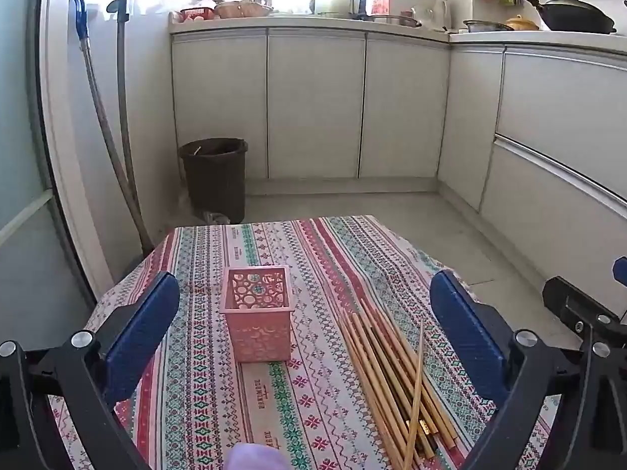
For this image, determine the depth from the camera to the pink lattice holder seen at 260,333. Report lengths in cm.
Around 31.3 cm.
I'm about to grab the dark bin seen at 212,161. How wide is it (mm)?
Somewhere near 215 mm.
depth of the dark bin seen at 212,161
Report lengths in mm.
Its depth is about 1013 mm.
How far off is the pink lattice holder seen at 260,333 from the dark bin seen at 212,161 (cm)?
Roughly 79.0 cm.
